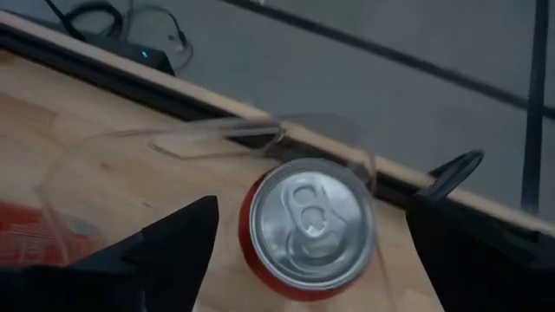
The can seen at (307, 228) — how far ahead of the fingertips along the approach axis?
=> 0.6 centimeters
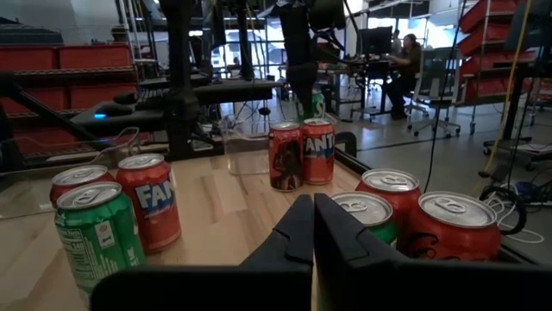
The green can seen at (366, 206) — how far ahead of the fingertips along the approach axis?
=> 11.1 centimeters
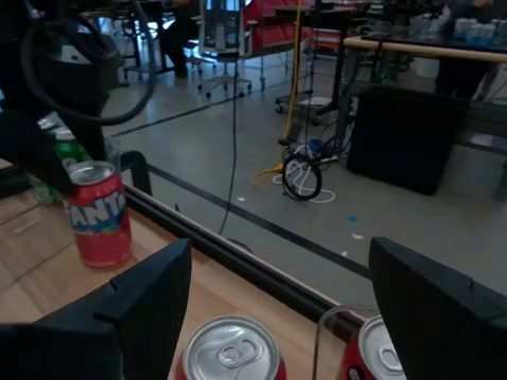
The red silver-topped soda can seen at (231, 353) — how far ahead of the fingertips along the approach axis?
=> 5.6 centimeters
